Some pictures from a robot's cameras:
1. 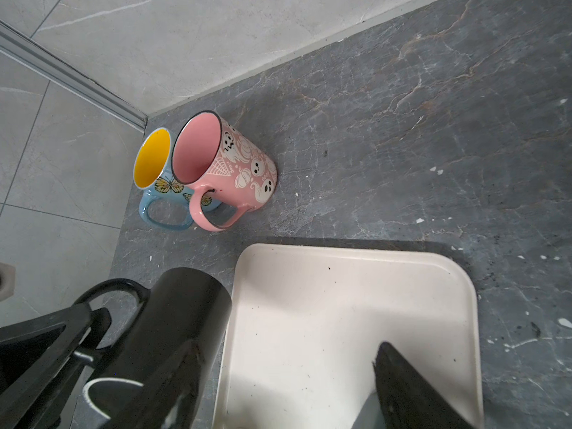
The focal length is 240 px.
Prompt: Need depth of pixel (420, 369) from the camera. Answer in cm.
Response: 21.7 centimeters

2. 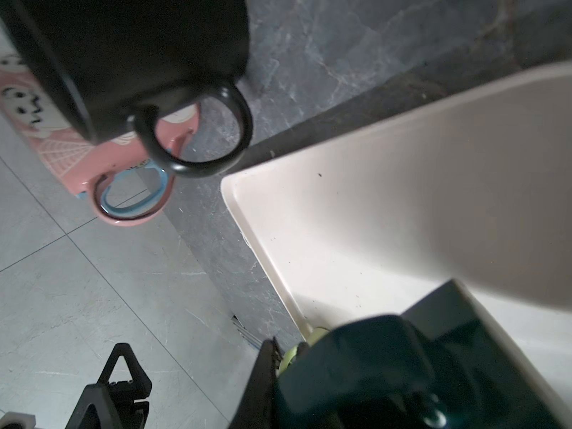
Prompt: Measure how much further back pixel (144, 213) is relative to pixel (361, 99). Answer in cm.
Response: 7.3 centimeters

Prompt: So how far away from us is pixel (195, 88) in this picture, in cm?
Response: 14.0 centimeters

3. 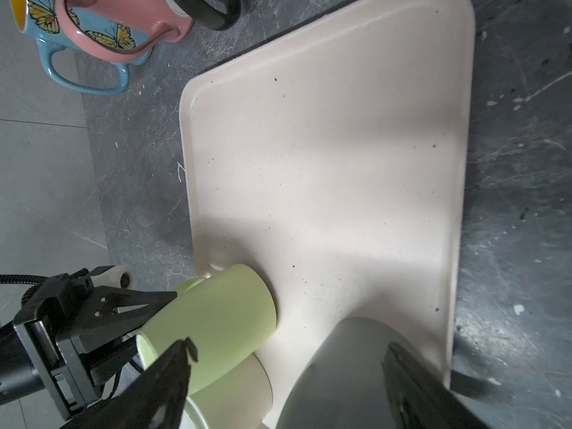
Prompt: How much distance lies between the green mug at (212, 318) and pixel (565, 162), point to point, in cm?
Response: 24.7 centimeters

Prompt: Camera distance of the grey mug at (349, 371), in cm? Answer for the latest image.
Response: 14.5 centimeters

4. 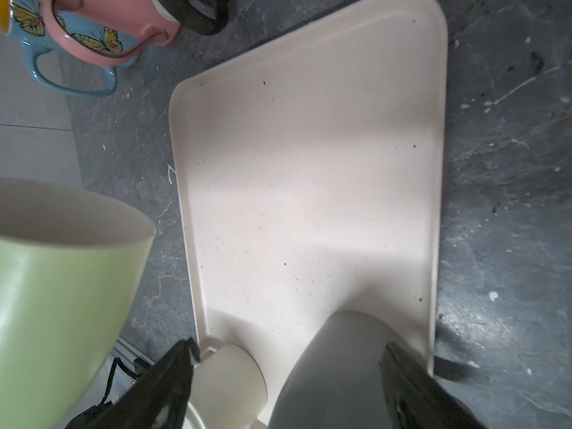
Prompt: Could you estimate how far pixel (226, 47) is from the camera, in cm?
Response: 23.3 centimeters

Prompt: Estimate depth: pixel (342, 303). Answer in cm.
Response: 20.4 centimeters

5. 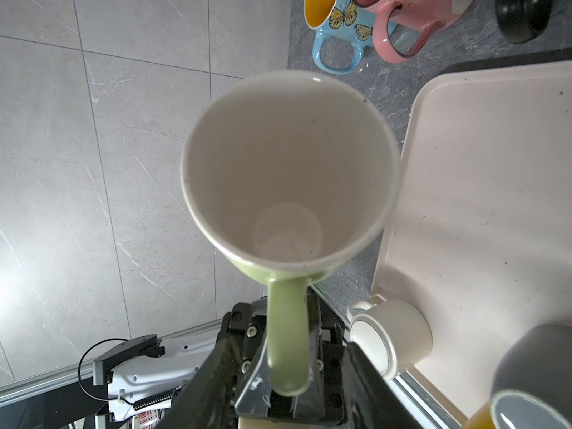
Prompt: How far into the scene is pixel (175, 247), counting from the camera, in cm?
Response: 69.7 centimeters

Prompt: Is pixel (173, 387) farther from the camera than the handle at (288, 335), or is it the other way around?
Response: pixel (173, 387)

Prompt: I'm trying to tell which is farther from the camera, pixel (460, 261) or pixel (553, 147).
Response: pixel (460, 261)

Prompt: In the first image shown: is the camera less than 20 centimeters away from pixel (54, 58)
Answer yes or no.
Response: no

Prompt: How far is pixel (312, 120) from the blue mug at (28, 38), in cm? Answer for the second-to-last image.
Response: 30.6 centimeters

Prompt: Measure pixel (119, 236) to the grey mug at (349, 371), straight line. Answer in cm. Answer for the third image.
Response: 51.5 centimeters

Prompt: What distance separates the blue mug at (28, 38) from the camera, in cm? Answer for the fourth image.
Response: 24.7 centimeters

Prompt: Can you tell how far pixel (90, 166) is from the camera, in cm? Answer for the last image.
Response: 55.1 centimeters

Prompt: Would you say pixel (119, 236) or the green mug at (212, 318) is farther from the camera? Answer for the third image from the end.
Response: pixel (119, 236)

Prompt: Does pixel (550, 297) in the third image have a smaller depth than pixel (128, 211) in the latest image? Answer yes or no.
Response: yes

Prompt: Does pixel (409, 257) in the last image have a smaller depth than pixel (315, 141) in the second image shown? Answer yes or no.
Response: no

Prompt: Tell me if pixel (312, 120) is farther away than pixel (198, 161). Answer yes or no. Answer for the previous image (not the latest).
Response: no

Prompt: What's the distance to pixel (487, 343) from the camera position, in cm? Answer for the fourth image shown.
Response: 15.3 centimeters

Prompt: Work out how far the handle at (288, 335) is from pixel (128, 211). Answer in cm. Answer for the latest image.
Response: 66.9 centimeters

